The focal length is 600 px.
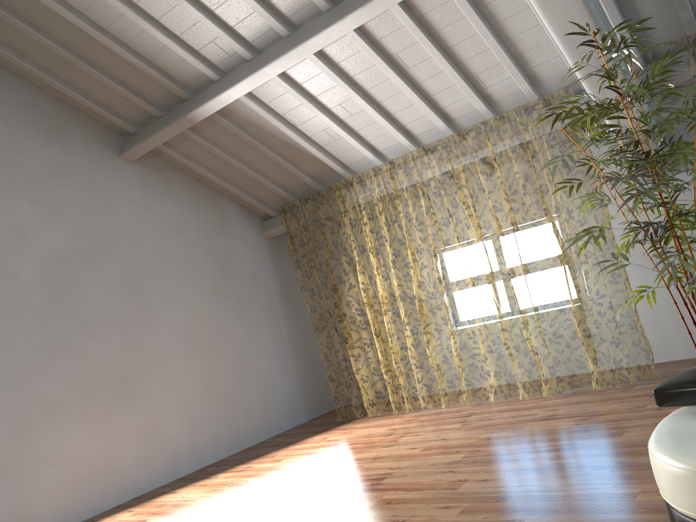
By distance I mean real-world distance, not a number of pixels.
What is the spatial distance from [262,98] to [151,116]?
1.19 m

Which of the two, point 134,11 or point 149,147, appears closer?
point 134,11

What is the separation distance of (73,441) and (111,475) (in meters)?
0.47

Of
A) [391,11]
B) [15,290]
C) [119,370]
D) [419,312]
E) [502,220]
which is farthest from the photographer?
[419,312]

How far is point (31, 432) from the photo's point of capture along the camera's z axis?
4840 millimetres

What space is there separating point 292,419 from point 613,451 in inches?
172

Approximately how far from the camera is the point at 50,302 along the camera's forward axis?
206 inches

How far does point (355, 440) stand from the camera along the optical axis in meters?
5.54

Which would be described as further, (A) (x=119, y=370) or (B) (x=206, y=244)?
(B) (x=206, y=244)

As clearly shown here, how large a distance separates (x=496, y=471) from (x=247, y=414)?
144 inches

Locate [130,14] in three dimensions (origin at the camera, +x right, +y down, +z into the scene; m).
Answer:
(-1.72, -1.94, 4.75)

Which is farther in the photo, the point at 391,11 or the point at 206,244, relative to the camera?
the point at 206,244

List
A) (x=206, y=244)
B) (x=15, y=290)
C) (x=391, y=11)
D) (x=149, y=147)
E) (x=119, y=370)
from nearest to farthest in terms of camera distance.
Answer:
(x=391, y=11), (x=15, y=290), (x=119, y=370), (x=149, y=147), (x=206, y=244)

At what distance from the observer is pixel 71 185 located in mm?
5659

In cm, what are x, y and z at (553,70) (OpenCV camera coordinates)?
(176, -163, 517)

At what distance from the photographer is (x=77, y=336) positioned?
534cm

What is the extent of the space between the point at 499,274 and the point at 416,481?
1043 cm

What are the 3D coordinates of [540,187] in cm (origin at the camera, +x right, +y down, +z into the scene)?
(565, -215, 1775)

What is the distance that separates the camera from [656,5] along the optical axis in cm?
453

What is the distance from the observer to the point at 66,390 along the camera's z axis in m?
5.15

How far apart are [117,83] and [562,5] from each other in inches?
151

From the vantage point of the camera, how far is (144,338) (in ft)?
19.2

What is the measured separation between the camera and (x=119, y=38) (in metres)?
5.07
